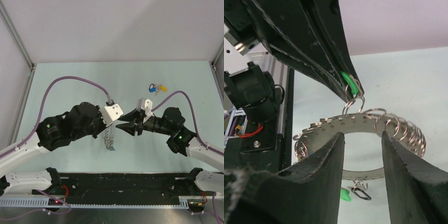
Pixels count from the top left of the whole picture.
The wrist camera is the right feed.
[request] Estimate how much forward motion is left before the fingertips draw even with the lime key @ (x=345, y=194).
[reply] 3.7 cm
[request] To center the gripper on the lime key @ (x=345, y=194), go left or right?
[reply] Left
